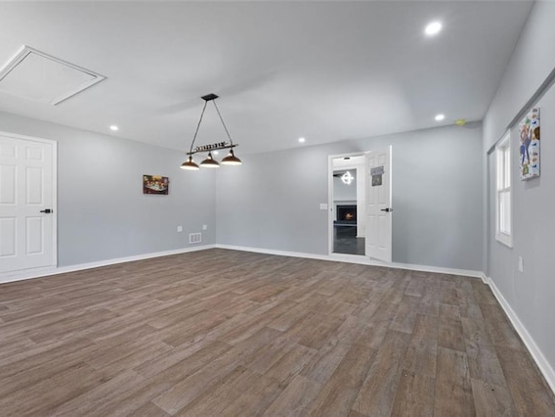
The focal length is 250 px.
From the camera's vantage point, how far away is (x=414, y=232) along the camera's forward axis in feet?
15.4

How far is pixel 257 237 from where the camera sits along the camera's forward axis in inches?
266

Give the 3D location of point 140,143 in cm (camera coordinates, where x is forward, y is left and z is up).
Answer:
(571, 310, 146)

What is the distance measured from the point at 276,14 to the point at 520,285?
3.16 metres

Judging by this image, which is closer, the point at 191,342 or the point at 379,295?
the point at 191,342

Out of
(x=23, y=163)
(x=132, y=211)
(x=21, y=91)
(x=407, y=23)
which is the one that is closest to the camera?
(x=407, y=23)

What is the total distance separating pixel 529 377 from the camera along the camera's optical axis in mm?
1709

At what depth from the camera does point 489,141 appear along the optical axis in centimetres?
365

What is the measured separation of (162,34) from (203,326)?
268 cm

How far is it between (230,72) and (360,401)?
3095mm

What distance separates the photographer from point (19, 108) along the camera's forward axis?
12.6ft

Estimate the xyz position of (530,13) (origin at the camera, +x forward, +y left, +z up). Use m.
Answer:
(1.90, -1.90, 1.46)

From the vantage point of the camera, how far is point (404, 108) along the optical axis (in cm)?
371

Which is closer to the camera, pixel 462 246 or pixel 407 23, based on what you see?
pixel 407 23

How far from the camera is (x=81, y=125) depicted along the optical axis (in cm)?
462

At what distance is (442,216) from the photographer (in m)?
4.48

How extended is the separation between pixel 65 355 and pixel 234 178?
556 centimetres

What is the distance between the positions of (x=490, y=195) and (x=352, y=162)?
17.7 feet

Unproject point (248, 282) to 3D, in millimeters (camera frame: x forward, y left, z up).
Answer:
(3962, 451, -1160)

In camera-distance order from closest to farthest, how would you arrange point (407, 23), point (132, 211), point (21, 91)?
point (407, 23) → point (21, 91) → point (132, 211)

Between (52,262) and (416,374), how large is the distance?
563 centimetres

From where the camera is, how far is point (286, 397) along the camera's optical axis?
1.53 metres

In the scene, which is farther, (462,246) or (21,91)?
(462,246)
